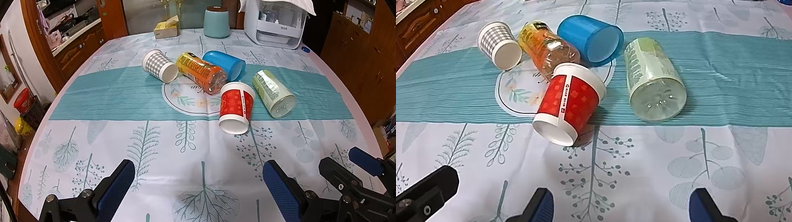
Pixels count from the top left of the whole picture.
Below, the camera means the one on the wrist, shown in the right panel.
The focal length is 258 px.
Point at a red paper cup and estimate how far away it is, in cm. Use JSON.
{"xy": [570, 105], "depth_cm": 26.9}
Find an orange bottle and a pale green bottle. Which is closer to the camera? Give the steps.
Orange bottle: at (549, 50), depth ~ 32.9 cm
Pale green bottle: at (654, 79), depth ~ 26.4 cm
Compare the depths: 26.4 < 32.9
Closer: pale green bottle
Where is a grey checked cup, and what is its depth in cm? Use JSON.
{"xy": [495, 40], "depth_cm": 38.1}
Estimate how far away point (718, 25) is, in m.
0.452
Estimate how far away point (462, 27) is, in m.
0.602
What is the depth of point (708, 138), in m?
0.287
